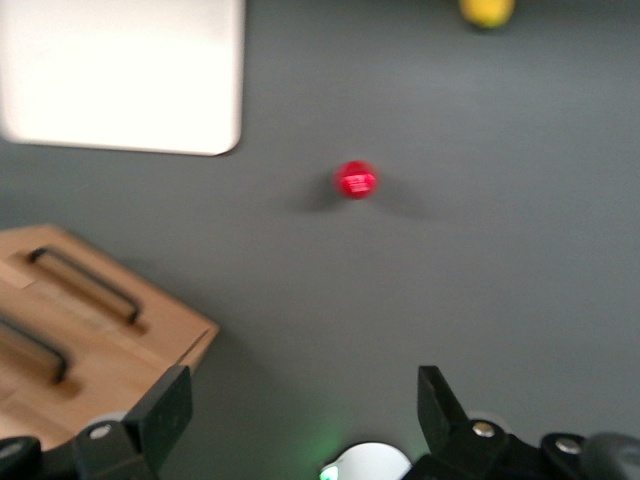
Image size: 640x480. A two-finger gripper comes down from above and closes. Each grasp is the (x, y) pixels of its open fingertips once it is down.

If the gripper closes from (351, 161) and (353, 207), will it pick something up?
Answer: Yes

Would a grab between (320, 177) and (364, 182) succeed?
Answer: No

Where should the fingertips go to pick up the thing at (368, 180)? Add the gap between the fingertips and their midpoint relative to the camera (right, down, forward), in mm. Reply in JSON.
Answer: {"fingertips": [[338, 200], [374, 166]], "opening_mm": 63, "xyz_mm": [41, -74, 497]}

